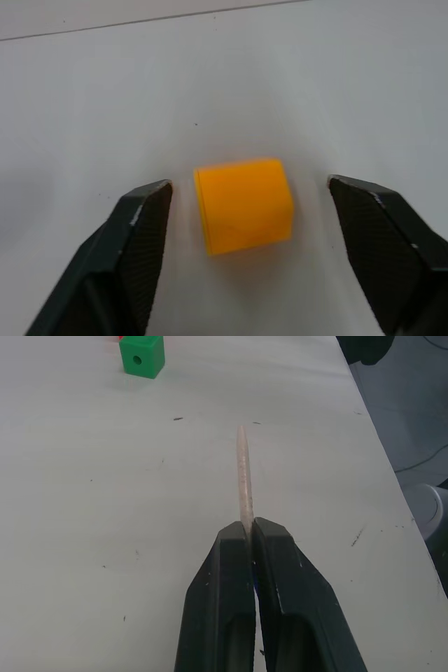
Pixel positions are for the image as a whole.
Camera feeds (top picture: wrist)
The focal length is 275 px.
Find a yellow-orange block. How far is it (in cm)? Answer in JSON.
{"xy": [243, 203], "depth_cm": 9.3}
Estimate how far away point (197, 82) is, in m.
0.133
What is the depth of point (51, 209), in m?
0.105
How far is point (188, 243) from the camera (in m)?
0.099
